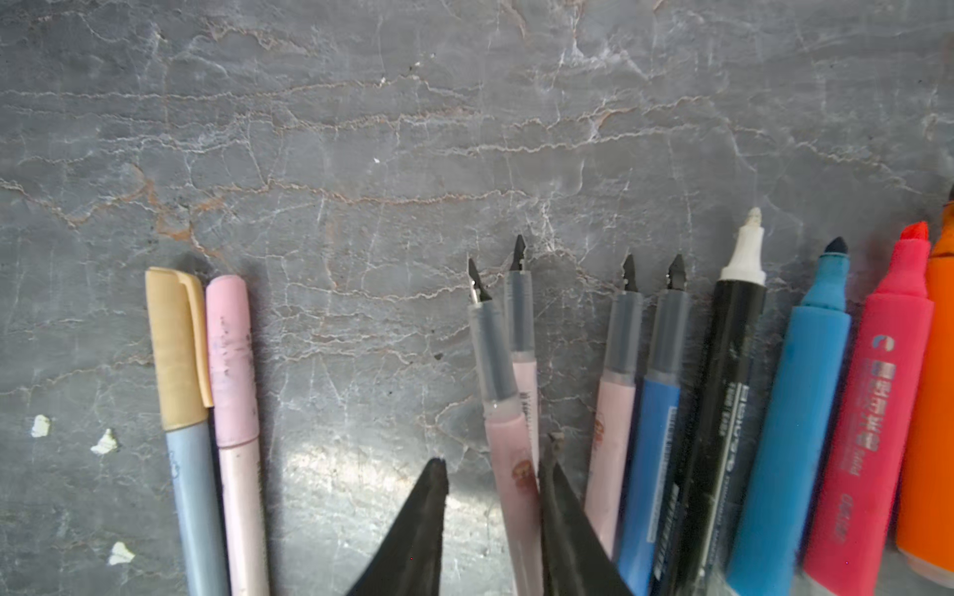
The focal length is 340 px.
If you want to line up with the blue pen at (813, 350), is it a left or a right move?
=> right
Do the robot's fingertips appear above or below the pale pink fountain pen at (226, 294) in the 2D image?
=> below
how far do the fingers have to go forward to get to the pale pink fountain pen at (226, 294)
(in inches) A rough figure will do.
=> about 2in
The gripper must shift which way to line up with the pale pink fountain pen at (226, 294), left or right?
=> left
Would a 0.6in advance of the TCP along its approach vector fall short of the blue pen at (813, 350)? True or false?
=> true
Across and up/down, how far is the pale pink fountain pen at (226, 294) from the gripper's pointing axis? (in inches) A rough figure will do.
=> left by 4in / up by 1in
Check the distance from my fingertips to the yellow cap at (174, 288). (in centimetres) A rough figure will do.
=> about 13cm
